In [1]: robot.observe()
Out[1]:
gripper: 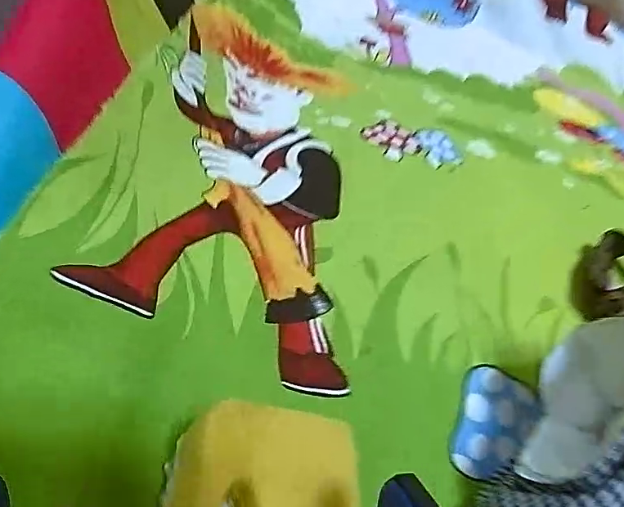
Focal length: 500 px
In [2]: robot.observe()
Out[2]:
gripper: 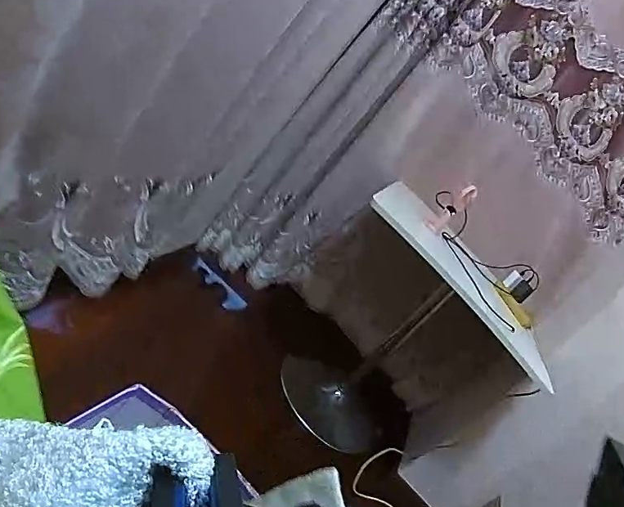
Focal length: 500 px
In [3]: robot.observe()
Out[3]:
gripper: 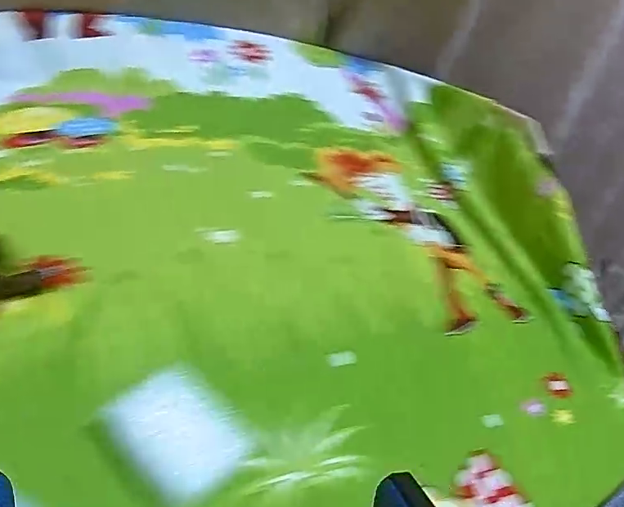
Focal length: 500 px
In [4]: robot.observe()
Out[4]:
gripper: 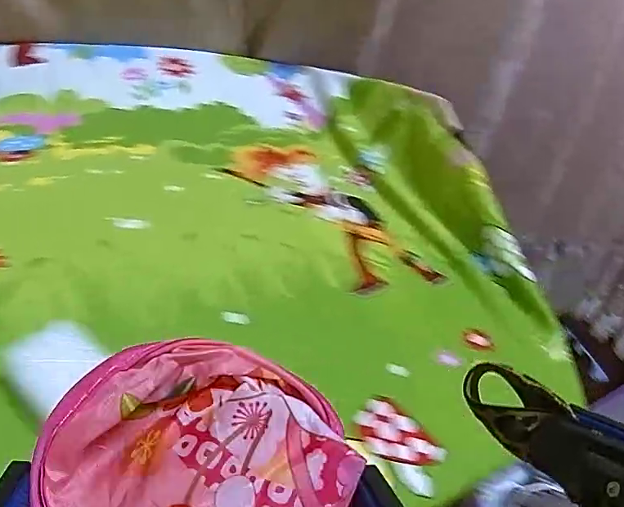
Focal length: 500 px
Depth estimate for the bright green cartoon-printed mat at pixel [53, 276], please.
0.310 m

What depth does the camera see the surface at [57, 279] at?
0.310 m

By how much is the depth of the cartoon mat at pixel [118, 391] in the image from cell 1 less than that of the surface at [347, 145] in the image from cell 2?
1.474 m

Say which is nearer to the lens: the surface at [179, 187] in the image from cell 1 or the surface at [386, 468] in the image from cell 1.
The surface at [386, 468] in the image from cell 1

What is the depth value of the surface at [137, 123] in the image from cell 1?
0.214 m

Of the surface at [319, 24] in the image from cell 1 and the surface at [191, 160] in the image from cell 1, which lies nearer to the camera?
The surface at [191, 160] in the image from cell 1

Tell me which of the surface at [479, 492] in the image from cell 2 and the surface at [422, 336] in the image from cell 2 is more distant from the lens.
The surface at [422, 336] in the image from cell 2

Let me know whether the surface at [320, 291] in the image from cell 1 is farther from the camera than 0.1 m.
Yes

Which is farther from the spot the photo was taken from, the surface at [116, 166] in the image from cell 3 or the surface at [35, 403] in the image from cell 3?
The surface at [116, 166] in the image from cell 3

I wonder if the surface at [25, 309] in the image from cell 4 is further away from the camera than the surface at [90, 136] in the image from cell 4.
No

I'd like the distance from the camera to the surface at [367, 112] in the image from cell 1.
0.321 m

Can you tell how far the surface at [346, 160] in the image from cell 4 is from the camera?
0.614 m

